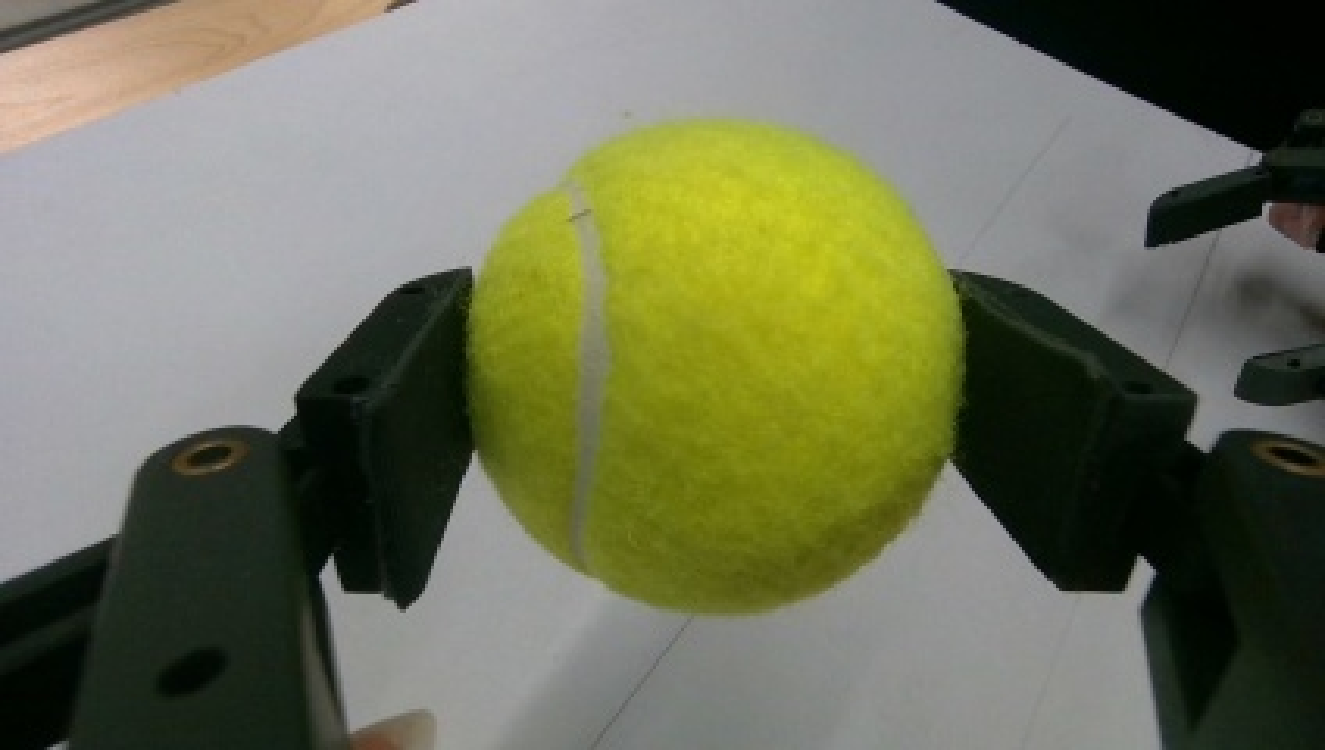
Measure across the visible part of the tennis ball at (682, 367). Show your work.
Real size ≈ 6.7 cm
Opposite edges: (470, 367), (960, 367)
Size in pixels = 960 - 470 = 490 px
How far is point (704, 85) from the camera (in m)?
0.353
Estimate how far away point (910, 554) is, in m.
0.215
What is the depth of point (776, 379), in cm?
7.8
